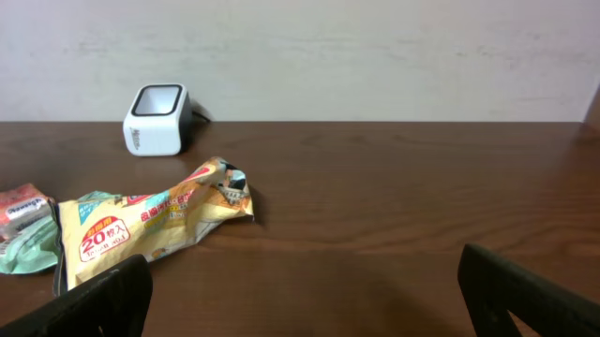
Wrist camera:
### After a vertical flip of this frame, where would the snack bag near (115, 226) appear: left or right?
left

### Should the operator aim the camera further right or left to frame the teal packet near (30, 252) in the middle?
left

